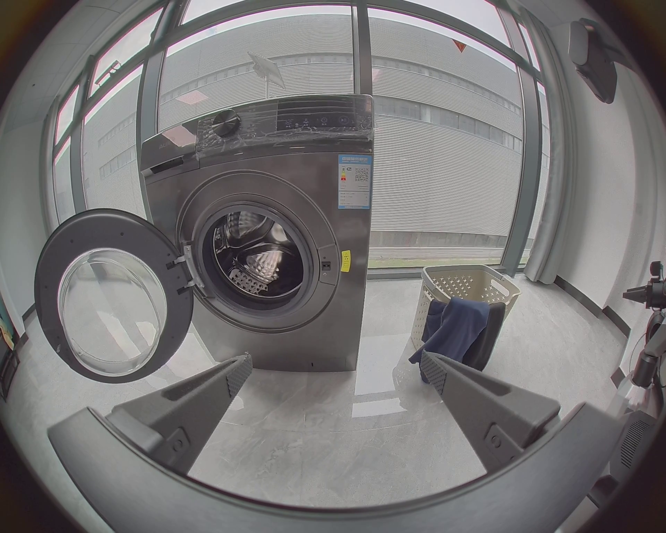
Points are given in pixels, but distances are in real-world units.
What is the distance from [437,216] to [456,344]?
1008 mm

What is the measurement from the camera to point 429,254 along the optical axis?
131.1 centimetres

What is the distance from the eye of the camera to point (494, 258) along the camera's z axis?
1.351 m

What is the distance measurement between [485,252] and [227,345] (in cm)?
196.8

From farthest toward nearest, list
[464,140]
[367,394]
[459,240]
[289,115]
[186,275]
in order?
[459,240]
[464,140]
[367,394]
[186,275]
[289,115]

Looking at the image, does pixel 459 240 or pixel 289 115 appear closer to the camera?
pixel 289 115

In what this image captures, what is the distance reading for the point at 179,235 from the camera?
0.389m

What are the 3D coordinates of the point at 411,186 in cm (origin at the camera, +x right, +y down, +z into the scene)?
(52.5, -52.6, 108.3)

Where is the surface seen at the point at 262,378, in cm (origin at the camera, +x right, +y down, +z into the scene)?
(-27.5, 44.2, 60.3)

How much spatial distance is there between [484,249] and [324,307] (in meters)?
1.622

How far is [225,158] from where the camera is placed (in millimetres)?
307

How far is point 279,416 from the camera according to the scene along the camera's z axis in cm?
47.4

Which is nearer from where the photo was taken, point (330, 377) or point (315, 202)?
point (315, 202)

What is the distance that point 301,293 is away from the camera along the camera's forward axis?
0.464m

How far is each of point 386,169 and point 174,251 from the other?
3.788 ft

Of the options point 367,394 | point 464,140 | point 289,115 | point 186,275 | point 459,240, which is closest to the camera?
point 289,115

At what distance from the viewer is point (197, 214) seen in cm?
37.0

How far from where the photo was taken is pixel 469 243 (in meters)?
1.279

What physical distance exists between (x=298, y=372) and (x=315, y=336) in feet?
0.789

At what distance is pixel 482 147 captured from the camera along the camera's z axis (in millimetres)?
937

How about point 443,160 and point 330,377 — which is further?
point 443,160

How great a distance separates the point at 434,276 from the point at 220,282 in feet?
2.585

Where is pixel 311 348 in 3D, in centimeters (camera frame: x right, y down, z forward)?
(-7.2, 27.8, 56.1)
